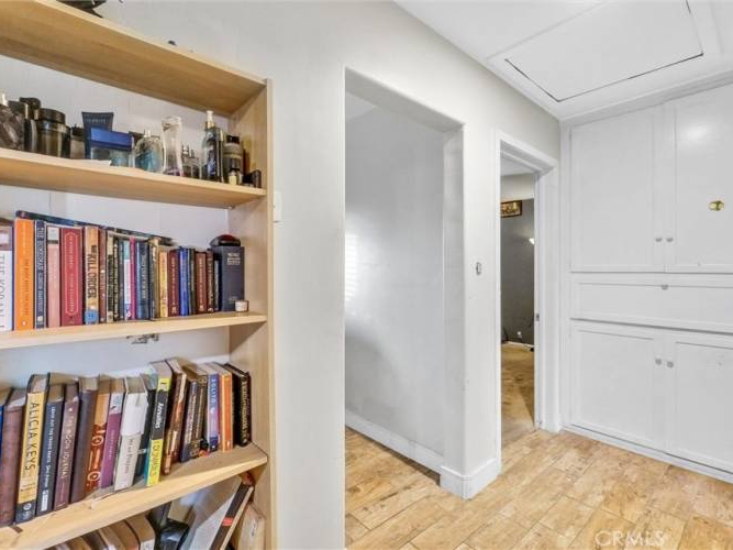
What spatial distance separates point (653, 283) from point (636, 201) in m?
0.55

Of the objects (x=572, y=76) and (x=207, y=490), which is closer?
(x=207, y=490)

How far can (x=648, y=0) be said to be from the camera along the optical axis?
1.50 m

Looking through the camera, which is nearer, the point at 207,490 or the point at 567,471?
the point at 207,490

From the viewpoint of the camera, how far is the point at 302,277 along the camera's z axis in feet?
4.32

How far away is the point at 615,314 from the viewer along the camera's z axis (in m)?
2.49

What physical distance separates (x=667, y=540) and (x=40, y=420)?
2415 millimetres

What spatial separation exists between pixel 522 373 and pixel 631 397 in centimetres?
192

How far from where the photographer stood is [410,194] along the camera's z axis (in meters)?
2.40

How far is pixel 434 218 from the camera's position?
2.26 meters

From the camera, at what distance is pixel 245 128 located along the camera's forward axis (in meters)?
1.07

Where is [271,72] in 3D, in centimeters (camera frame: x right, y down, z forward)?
(-32, -68, 123)

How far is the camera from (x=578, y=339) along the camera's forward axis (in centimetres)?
268

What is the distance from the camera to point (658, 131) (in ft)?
7.52

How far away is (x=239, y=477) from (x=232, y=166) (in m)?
0.87

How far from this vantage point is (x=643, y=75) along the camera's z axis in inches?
81.6

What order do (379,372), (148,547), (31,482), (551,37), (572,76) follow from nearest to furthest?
(31,482) < (148,547) < (551,37) < (572,76) < (379,372)

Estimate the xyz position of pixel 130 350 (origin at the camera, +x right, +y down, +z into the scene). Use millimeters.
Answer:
(-630, 202, 981)

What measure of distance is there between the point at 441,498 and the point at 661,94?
2780 mm

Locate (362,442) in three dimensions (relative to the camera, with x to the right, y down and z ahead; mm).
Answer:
(-29, 1219, 2637)

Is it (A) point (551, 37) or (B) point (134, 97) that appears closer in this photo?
(B) point (134, 97)

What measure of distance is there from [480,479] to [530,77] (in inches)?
92.5

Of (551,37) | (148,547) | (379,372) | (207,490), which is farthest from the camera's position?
(379,372)
